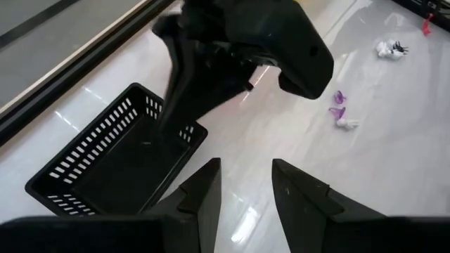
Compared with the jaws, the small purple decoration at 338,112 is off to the right.
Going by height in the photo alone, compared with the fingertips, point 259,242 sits lower.
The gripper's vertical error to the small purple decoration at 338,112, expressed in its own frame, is 5 centimeters down.
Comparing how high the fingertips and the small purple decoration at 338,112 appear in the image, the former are lower.
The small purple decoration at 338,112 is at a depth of 38 centimeters.
